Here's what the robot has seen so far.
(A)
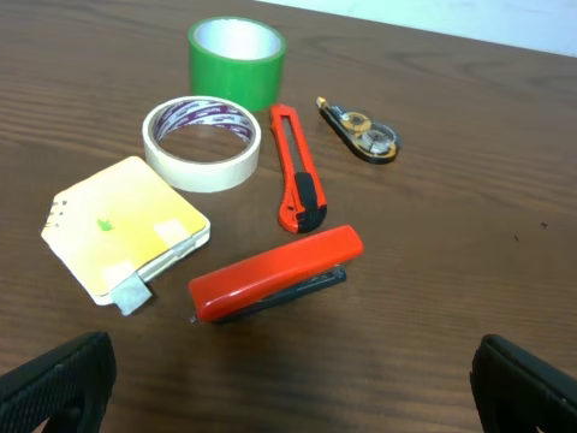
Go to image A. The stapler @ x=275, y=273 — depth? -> 0.233 metres
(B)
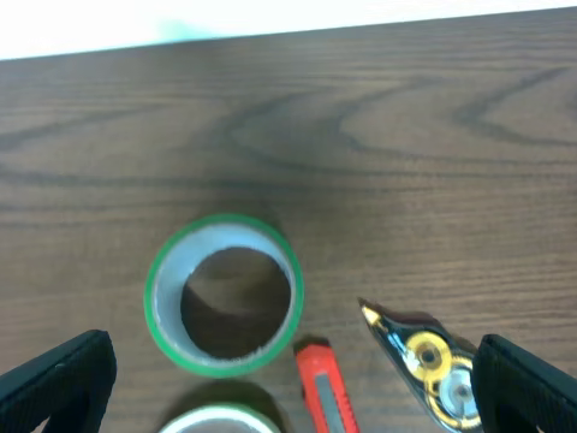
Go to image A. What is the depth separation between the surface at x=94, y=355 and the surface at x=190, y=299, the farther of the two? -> 0.151 metres
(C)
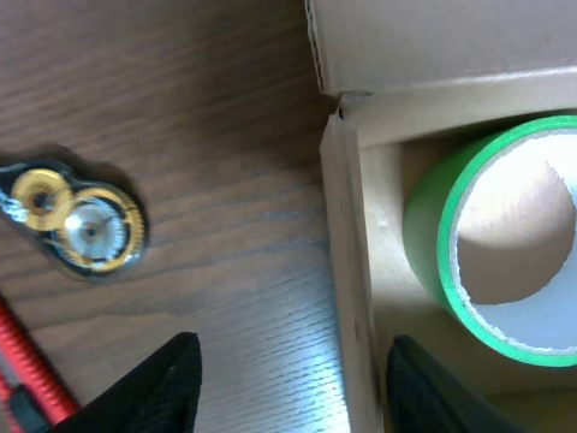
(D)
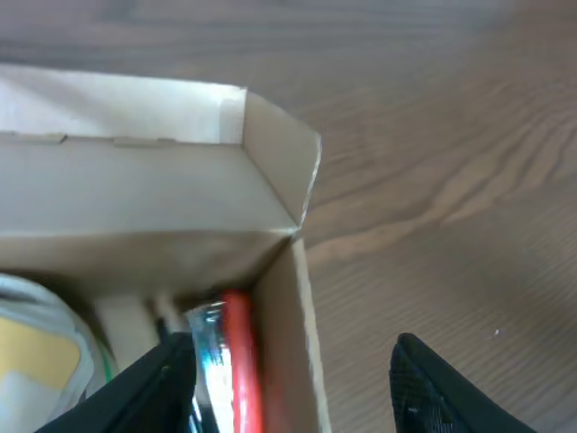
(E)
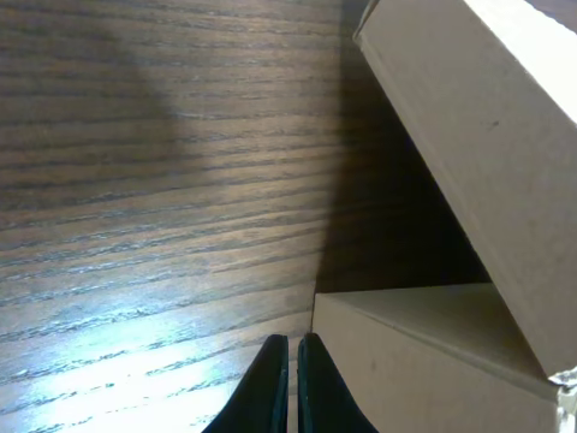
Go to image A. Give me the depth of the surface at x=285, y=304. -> 0.248 metres
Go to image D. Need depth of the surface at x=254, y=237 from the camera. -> 0.168 metres
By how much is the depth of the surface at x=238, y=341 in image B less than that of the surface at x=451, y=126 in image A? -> 0.182 metres
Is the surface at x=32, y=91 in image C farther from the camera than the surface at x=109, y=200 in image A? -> no
